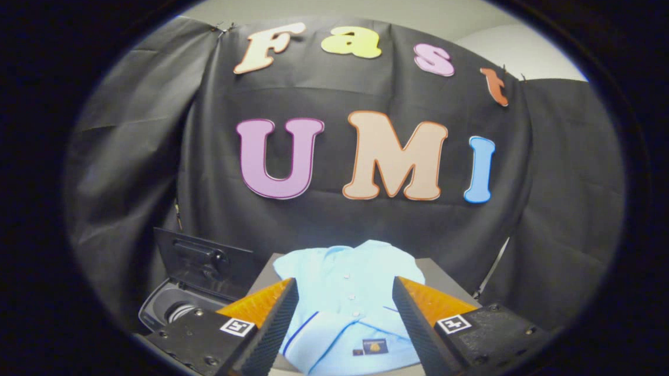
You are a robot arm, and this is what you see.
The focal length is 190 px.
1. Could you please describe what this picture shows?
A fisheye view shows a gripper's two dark and orange fingers over a folded light blue shirt, with a black open case to the left and a black cloth backdrop bearing colourful letters that spell "Fast UMI".
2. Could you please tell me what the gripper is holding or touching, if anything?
The gripper's fingers are open with nothing held between them, though they are over the light blue shirt and it's hard to tell whether they touch it.
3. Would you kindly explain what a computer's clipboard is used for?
It temporarily stores text, images or files that you copy or cut so you can paste them elsewhere.
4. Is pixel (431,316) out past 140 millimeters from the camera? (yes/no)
No.
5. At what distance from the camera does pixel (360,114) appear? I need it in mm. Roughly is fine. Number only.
541
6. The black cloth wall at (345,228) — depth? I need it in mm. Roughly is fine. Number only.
624
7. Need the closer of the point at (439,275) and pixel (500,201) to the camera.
point at (439,275)
